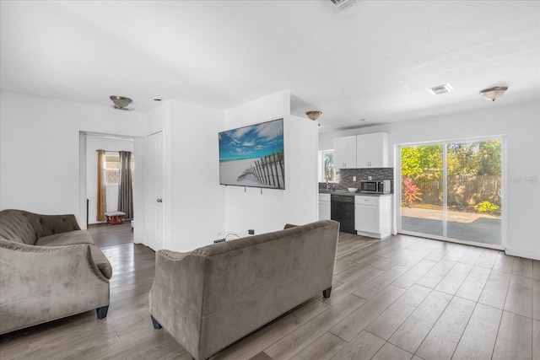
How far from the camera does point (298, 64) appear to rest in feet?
8.80

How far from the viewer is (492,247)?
4586mm

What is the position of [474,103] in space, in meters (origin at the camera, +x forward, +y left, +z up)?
(4.14, -3.35, 1.26)

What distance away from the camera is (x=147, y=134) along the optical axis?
15.6 ft

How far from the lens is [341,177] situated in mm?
6703

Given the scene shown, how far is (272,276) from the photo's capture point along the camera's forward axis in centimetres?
208

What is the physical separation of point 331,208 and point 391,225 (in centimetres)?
139

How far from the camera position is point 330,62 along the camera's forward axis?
8.71ft

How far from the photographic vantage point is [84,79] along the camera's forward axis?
122 inches

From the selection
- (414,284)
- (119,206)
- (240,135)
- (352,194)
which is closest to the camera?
(414,284)

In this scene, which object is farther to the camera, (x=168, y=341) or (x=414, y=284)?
(x=414, y=284)

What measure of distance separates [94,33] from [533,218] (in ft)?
20.7

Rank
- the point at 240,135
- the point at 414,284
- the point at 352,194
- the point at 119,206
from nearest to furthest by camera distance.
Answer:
the point at 414,284 → the point at 240,135 → the point at 352,194 → the point at 119,206

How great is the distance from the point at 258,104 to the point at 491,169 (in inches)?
174

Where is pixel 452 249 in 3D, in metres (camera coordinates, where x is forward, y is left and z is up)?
(4.58, -3.31, -1.26)

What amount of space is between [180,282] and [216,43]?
2.00 m

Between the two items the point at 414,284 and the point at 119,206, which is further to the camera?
the point at 119,206

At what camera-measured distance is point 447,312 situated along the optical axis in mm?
2494

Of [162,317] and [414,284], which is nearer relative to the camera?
[162,317]

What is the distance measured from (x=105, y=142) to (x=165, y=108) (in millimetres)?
4084

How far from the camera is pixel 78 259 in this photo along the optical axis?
2221 millimetres

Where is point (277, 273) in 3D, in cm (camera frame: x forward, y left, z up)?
(211, -6, -78)

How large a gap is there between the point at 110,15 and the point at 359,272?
384 centimetres
